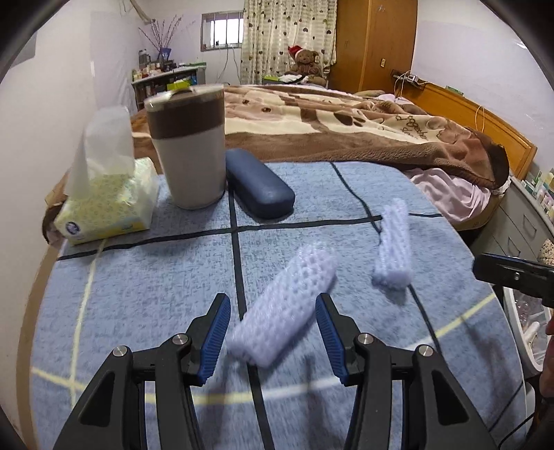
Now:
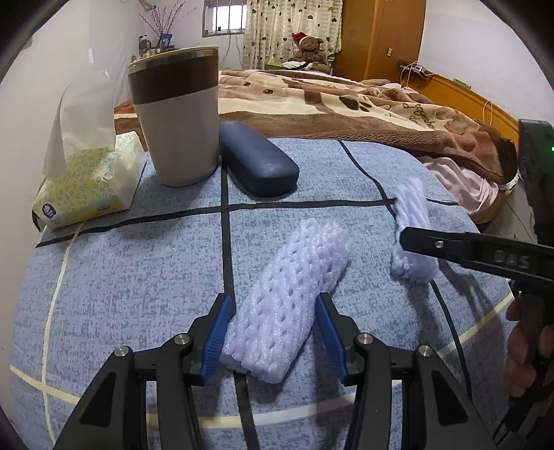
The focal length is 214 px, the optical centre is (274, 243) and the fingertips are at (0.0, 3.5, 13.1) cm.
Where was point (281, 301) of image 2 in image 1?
[282, 304]
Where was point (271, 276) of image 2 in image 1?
[275, 287]
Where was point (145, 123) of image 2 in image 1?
[162, 155]
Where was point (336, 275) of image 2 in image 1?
[327, 283]
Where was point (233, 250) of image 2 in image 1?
[243, 264]
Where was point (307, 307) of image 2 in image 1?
[303, 309]
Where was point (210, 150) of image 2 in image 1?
[218, 177]
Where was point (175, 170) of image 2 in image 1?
[189, 196]
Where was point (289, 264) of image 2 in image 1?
[289, 277]
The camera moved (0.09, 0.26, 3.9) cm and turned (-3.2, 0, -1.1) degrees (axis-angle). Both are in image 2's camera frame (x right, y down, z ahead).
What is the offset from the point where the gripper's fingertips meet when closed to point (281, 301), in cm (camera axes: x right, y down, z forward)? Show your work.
Same point in image 1: (282, 304)
Lens distortion: too large to triangulate
Estimated depth ≈ 11.0 cm
Right of the camera = (x - centre x) * depth / focal length = (281 - 274) * 11.0 / 214 = 0.4 cm
Down from the camera = (y - centre y) * depth / focal length = (301 - 243) * 11.0 / 214 = 3.0 cm
From the fingertips = (right, down, depth) - fingertips = (0.4, 3.0, 11.0) - (0.0, 3.5, 13.1) = (0.4, -0.5, -2.1) cm
Would the fingertips close on that exact spot? yes
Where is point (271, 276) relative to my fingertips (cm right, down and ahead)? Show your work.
Same point in image 1: (275, 287)
Lens distortion: small
Without the rotation = (275, 287) rotated by (3.2, 0, 1.1) degrees = (274, 275)
Parallax in x = 274 - 271 = 3 px, too small to triangulate
Estimated depth ≈ 12.1 cm
Right of the camera = (x - centre x) * depth / focal length = (271 - 274) * 12.1 / 214 = -0.2 cm
Down from the camera = (y - centre y) * depth / focal length = (276 - 243) * 12.1 / 214 = 1.9 cm
From the fingertips = (right, down, depth) - fingertips = (-0.2, 1.9, 12.1) - (0.0, 3.5, 13.1) = (-0.2, -1.6, -1.0) cm
Would the fingertips close on that exact spot? maybe
